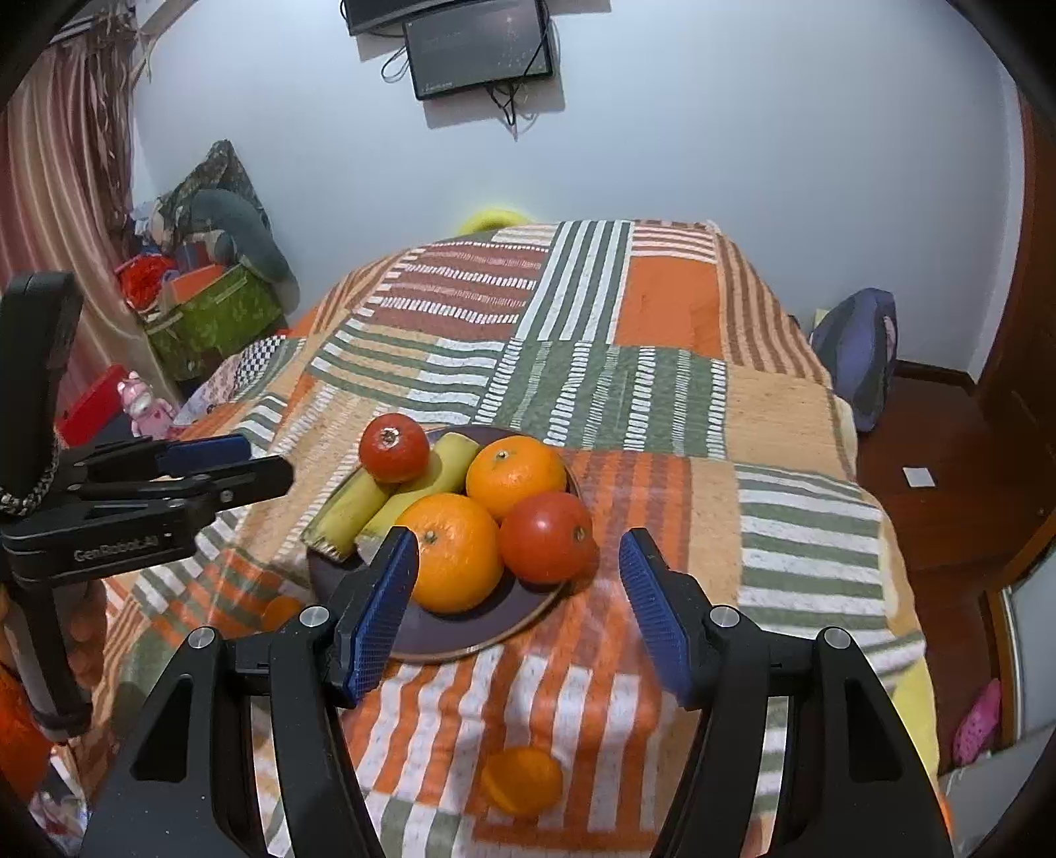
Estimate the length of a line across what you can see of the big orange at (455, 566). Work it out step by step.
Physical span ≈ 6.5 cm
Edges: (439, 493), (466, 610)
Apparent span = √((466 - 439)² + (610 - 493)²) = 120 px
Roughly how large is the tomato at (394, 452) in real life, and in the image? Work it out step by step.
Physical span ≈ 4.4 cm
Edges: (385, 414), (401, 481)
Apparent span = √((401 - 385)² + (481 - 414)²) = 69 px
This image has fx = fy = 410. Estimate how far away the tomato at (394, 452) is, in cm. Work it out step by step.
Distance = focal length · physical span / apparent span = 410 · 4.4 / 69 = 26.1 cm
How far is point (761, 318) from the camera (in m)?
0.411
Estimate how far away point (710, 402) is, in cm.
33.7
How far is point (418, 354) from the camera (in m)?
0.418
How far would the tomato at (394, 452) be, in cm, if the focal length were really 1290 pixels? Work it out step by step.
Distance = focal length · physical span / apparent span = 1290 · 4.4 / 69 = 82.3 cm
